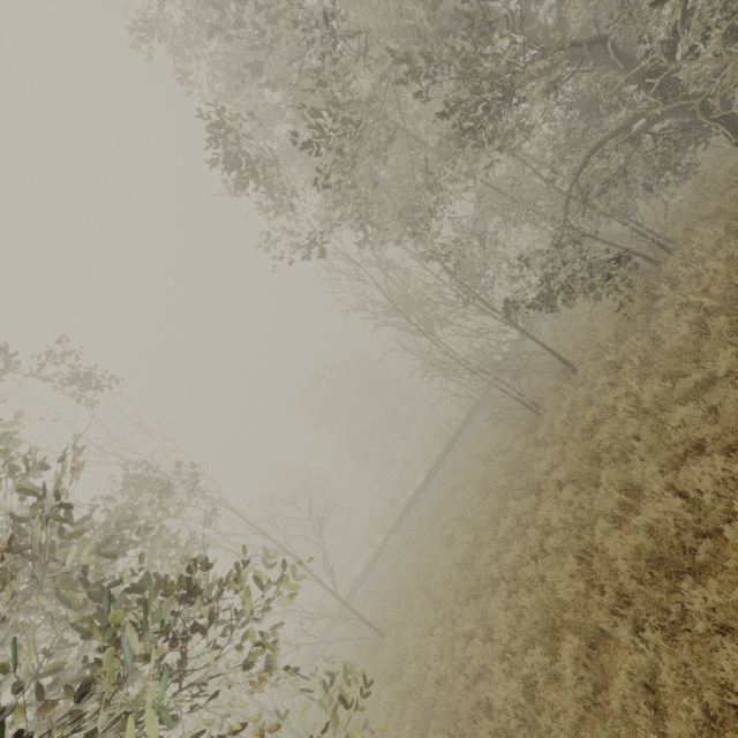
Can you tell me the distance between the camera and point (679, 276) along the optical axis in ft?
29.6

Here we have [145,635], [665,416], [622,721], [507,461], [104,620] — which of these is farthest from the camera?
[507,461]

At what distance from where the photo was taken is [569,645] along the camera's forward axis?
204 inches

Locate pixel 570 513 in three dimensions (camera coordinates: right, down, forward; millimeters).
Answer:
(4152, 2986, 7613)

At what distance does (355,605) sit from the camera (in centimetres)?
2028

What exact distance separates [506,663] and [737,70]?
9388 millimetres

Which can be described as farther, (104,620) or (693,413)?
(693,413)

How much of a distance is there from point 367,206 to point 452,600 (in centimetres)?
1150

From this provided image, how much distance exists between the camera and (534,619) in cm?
634

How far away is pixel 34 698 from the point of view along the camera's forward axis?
3.55m

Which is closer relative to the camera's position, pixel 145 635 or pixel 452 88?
pixel 145 635

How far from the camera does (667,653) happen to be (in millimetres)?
4504

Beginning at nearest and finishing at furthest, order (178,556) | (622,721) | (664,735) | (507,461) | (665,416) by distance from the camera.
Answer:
(664,735) → (622,721) → (178,556) → (665,416) → (507,461)

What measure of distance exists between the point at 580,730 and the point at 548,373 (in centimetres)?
964

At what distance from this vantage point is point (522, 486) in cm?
1052

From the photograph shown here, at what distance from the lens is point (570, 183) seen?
34.1ft

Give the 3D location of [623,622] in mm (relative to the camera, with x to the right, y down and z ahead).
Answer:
(3550, 3534, 5152)

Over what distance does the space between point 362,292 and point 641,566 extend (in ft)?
32.3

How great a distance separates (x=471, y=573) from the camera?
1048 centimetres

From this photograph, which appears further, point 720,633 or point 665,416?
point 665,416

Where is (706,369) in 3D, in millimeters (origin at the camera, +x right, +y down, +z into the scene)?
(6081, 10, 6652)

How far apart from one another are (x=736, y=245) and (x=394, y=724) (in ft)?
44.0
